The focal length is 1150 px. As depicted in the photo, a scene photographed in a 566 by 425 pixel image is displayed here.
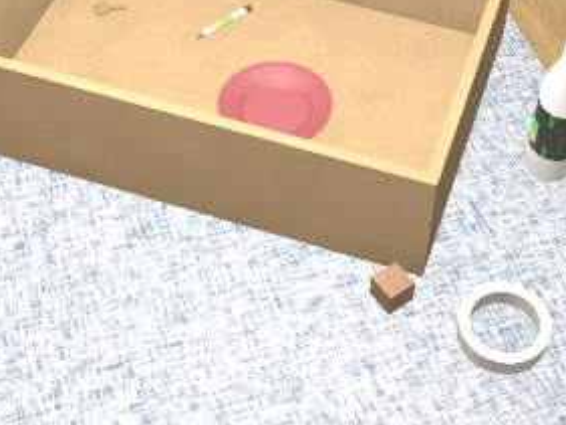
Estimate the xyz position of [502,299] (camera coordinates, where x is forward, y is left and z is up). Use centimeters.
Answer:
(126.6, -24.2, -9.5)

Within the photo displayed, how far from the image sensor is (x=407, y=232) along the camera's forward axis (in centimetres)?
123.8

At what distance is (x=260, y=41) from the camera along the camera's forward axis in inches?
59.35

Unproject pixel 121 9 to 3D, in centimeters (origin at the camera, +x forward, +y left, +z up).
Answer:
(154.2, 21.5, 27.2)

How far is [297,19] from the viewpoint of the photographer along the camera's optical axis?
153.1 cm

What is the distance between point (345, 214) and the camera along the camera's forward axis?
4.105 ft

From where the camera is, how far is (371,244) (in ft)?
4.197

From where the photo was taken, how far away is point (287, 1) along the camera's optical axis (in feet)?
5.090

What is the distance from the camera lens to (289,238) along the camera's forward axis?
1.327m

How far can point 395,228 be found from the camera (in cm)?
123.9

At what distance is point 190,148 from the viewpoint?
125.4 centimetres
